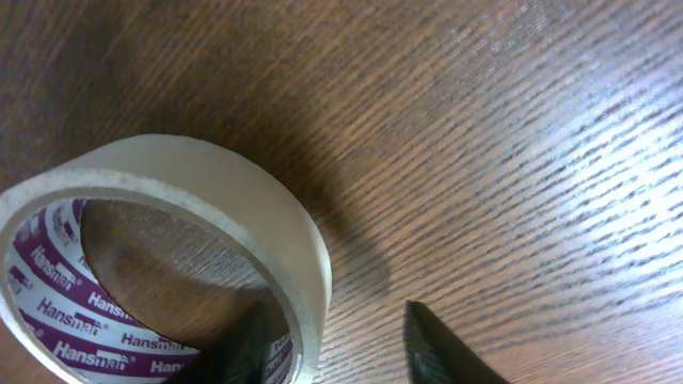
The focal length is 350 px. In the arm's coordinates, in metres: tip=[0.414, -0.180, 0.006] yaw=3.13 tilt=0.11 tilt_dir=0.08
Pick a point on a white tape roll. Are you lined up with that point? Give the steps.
White tape roll: pixel (174, 174)
Where the gripper would land: (341, 295)
Gap right in the image ≈ -0.035 m
Gap up in the image ≈ 0.044 m
Image right, in the arm's axes = (cos(yaw), sin(yaw)) = (cos(3.13), sin(3.13)) = (-1.000, 0.012)
Image up, in the arm's axes = (-sin(yaw), cos(yaw)) = (-0.012, -1.000)
Move = gap right × image right + gap up × image up = -0.035 × (-1.000, 0.012) + 0.044 × (-0.012, -1.000) = (0.034, -0.044) m
Target = tip + move = (0.414, -0.180) + (0.034, -0.044) = (0.448, -0.224) m
Distance to move = √(0.034² + (-0.044)²) = 0.056 m
Lined up (within 0.02 m)? 0.056 ≥ 0.02, so no
